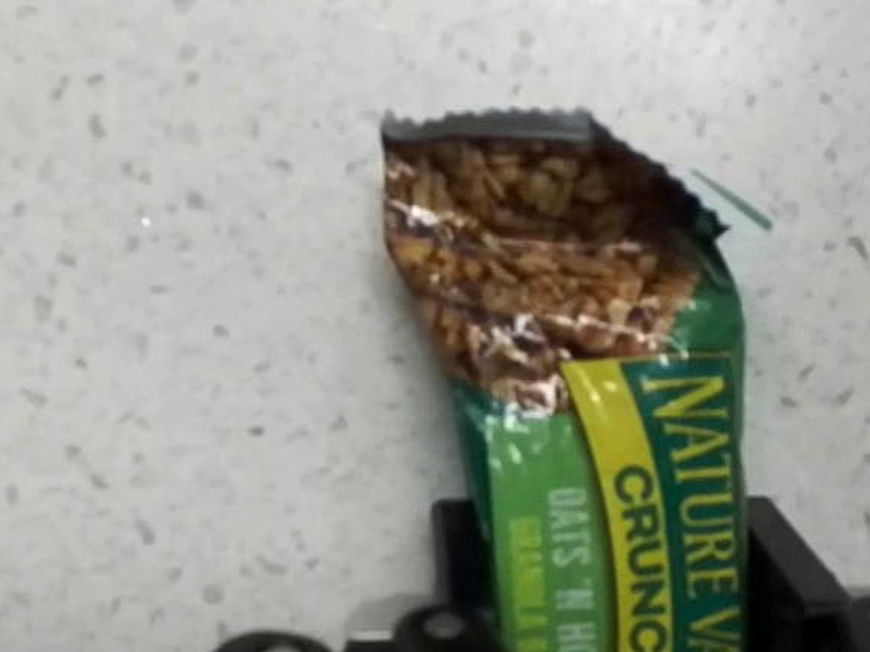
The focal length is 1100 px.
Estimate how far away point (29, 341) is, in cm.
17.1
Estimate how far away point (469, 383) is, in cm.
15.0
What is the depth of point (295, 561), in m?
0.173
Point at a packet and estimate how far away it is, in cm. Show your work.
Position in the image: (552, 236)
Edge pixels: (470, 483), (739, 426)
Apparent size = √((739 − 470)² + (483 − 426)²) = 275 px
True size ≈ 3.7 cm
Depth = focal length × true size / apparent size = 1100 × 3.7 / 275 = 14.8 cm
